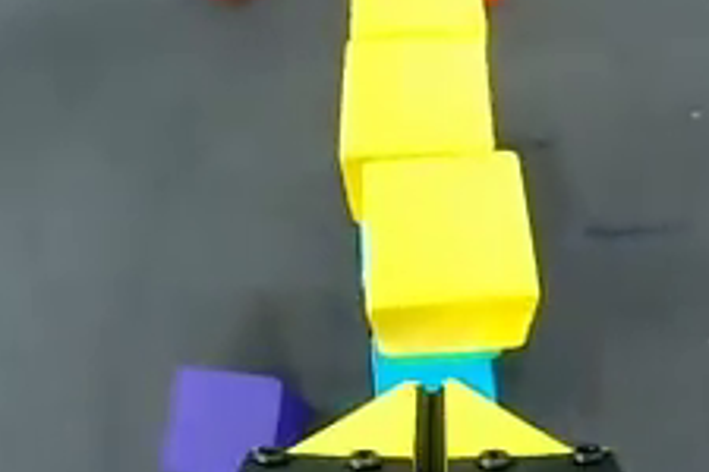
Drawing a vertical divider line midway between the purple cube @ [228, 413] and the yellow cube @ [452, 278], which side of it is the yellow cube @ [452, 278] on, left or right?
Right

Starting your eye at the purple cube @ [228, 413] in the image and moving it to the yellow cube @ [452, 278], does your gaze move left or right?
Right

